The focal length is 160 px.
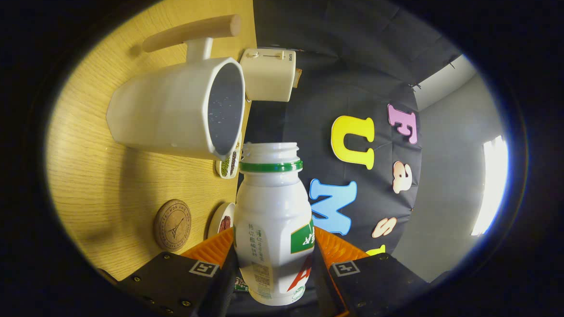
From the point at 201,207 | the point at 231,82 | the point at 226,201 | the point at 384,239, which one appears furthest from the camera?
the point at 384,239

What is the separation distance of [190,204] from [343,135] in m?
0.81

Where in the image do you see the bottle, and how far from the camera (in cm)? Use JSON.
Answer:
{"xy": [271, 225], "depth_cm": 8.2}

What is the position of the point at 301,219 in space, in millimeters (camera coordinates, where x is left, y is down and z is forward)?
(-13, 43, 90)

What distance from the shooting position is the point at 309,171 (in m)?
0.78

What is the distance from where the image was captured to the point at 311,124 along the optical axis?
0.81 metres

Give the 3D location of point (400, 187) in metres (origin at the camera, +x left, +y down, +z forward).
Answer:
(-0.804, 0.209, 0.827)

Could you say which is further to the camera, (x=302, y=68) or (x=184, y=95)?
(x=302, y=68)

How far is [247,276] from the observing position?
93mm

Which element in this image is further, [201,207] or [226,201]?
[226,201]

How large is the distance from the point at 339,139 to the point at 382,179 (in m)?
0.40

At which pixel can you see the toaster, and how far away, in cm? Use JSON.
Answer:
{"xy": [268, 74], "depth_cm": 38.4}

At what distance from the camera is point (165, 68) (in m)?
0.07

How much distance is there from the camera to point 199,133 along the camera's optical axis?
0.230ft

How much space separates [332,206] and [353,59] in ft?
3.92

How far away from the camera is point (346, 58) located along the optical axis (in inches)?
34.84

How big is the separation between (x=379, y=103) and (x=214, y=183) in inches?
44.39

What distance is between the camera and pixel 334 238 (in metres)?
0.11

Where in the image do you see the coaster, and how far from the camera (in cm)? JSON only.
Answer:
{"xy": [172, 225], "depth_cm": 16.3}

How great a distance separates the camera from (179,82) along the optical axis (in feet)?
0.20
